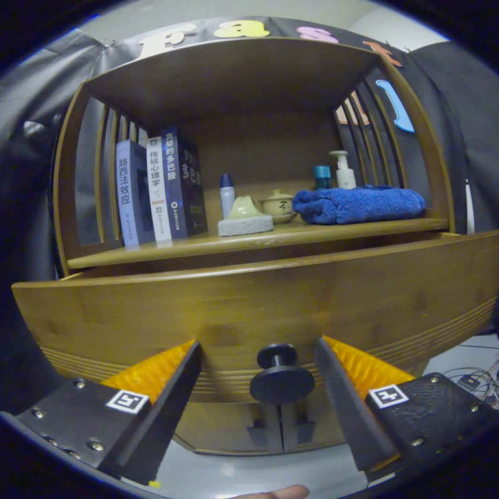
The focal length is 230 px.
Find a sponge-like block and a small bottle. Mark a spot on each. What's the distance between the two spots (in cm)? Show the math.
Sponge-like block: pixel (257, 224), depth ≈ 27.9 cm
Small bottle: pixel (226, 186), depth ≈ 46.1 cm
Offset across the image ≈ 14.5 cm
Depth offset = 46.1 − 27.9 = 18.2 cm
Straight-line distance = √(offset across the image² + depth offset²) = √(14.5² + 18.2²) = 23.3 cm
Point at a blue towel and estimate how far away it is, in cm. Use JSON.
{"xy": [328, 206], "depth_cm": 27.8}
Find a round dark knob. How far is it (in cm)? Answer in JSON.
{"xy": [282, 383], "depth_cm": 11.8}
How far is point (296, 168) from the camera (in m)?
0.549
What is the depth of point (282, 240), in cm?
23.5
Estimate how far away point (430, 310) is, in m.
0.155
